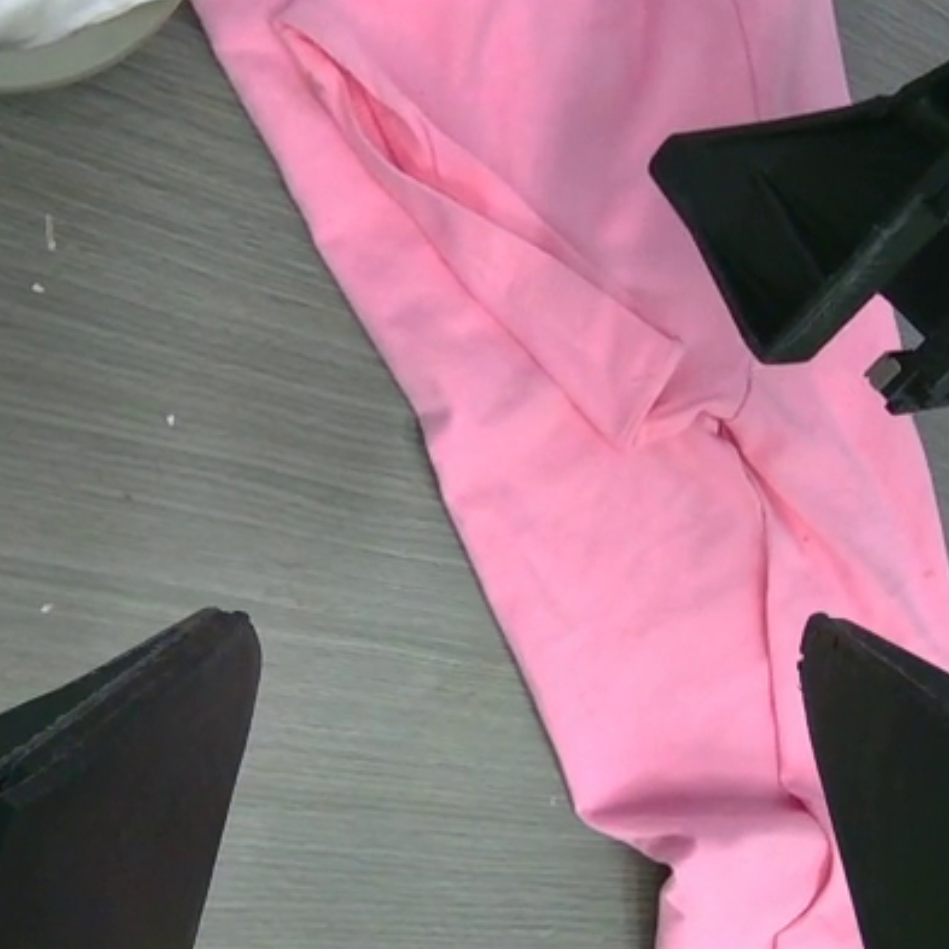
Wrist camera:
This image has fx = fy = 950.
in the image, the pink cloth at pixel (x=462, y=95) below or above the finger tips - above
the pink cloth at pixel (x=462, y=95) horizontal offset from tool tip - left by 2.5 centimetres
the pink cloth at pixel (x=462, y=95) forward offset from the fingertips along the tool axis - 25.1 centimetres
